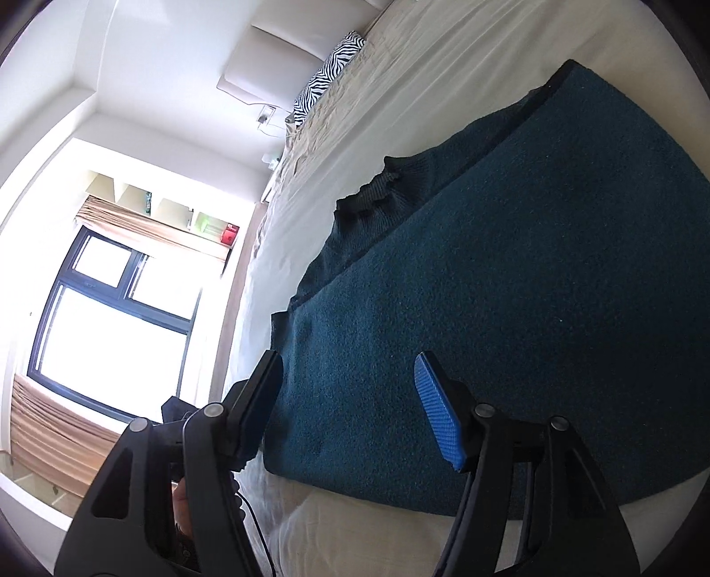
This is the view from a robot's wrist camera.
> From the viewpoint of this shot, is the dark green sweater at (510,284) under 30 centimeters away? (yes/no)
Yes
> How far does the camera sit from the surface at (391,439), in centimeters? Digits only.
17.3
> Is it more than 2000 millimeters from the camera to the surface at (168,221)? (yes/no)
Yes
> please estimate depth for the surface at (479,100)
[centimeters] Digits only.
21.3
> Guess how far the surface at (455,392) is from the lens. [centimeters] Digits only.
9.2
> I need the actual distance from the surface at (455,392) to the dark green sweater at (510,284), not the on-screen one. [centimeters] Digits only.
8.2
